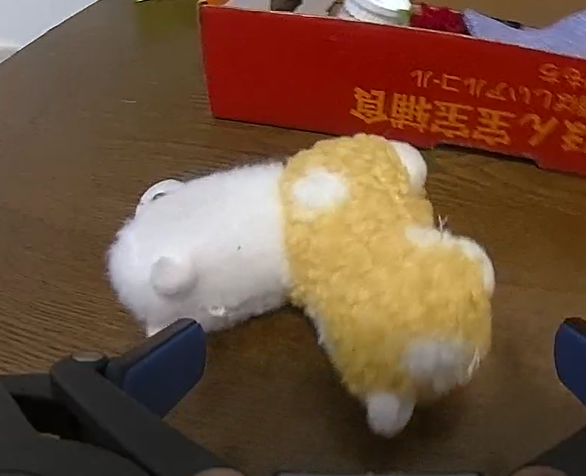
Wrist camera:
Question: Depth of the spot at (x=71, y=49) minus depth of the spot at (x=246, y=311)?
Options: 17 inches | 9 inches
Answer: 9 inches

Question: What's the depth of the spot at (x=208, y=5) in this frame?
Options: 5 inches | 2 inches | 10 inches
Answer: 10 inches

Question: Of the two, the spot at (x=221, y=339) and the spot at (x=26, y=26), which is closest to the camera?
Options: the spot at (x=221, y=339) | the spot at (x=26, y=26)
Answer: the spot at (x=221, y=339)

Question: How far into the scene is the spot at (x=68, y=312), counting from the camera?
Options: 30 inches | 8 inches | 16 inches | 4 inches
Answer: 8 inches

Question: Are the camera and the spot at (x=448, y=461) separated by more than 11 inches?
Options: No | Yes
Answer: No

